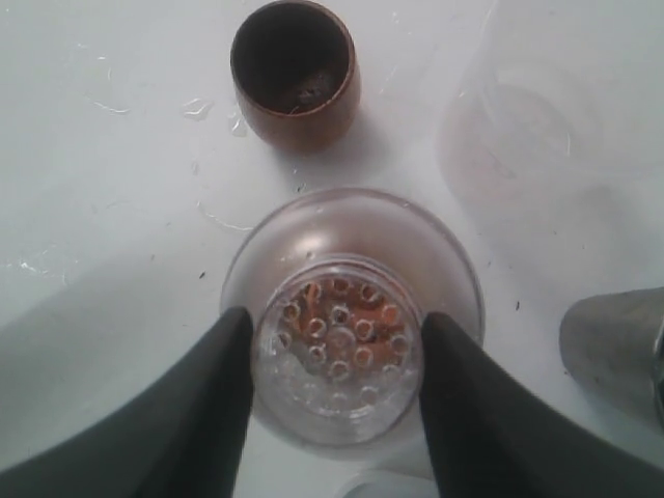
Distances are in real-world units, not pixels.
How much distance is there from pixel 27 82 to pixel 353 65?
23.0cm

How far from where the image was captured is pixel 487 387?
0.086 metres

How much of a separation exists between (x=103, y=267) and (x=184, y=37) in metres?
0.160

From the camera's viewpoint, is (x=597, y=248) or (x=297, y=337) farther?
(x=597, y=248)

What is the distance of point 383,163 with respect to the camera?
12.89 inches

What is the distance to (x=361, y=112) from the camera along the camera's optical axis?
332mm

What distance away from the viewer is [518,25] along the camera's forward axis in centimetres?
33.0

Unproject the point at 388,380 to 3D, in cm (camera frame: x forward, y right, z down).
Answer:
(8.7, 1.0, 2.6)

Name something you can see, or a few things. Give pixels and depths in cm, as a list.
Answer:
- frosted cup [519, 125]: 32.5 cm

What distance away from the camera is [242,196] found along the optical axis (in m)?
0.327

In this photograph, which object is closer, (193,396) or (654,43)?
(193,396)

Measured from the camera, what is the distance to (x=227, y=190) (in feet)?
1.077

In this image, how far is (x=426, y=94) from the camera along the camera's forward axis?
332 millimetres

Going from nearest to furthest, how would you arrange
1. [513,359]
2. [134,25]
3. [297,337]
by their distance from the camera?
[297,337] < [513,359] < [134,25]

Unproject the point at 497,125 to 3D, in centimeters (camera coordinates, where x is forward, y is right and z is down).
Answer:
(32.5, 10.6, -6.5)

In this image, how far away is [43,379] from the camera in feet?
1.037

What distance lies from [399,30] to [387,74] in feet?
0.102

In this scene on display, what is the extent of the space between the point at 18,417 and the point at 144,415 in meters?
0.300
